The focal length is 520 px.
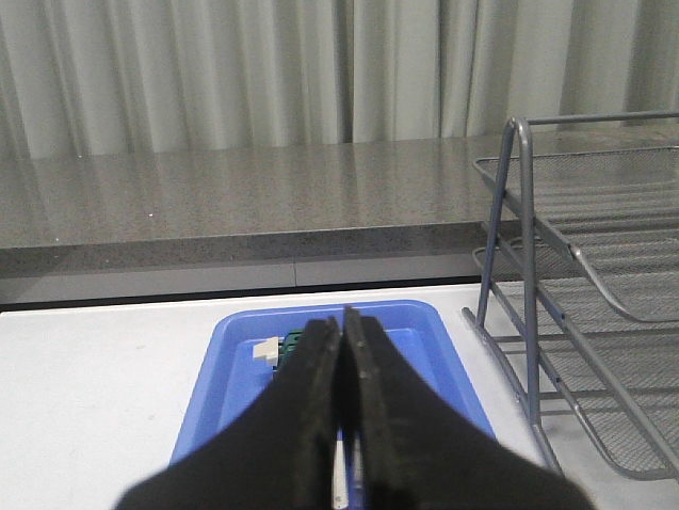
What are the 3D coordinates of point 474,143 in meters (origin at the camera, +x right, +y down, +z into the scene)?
(0.307, -0.253, 1.177)

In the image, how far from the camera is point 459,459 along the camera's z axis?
0.07m

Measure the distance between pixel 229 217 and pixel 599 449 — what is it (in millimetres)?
570

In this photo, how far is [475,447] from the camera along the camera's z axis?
6.8 centimetres

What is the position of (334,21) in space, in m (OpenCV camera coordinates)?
(-0.012, -0.509, 1.125)

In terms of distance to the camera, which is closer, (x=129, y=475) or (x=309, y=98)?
(x=129, y=475)

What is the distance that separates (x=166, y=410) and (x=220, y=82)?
834 mm

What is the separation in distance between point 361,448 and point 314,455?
0.01 m

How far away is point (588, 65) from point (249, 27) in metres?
0.80

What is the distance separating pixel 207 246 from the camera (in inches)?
28.43

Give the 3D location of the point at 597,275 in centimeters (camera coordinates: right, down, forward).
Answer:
(17.9, 1.4, 36.7)

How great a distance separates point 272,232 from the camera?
72.2 centimetres

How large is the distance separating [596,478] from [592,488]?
0.039 ft

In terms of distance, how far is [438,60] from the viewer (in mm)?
1177

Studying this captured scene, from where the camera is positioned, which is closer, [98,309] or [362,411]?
[362,411]

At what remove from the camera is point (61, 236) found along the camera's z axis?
29.27 inches

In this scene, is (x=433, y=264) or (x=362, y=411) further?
(x=433, y=264)

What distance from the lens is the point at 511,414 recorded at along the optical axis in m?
0.51

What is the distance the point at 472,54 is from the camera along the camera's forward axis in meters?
1.18

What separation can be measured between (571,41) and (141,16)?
954 millimetres

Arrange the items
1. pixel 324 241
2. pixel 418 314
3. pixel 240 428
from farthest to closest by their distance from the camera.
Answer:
pixel 324 241 > pixel 418 314 > pixel 240 428

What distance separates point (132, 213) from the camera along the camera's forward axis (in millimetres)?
827

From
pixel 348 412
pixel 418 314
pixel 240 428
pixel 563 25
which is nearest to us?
pixel 240 428
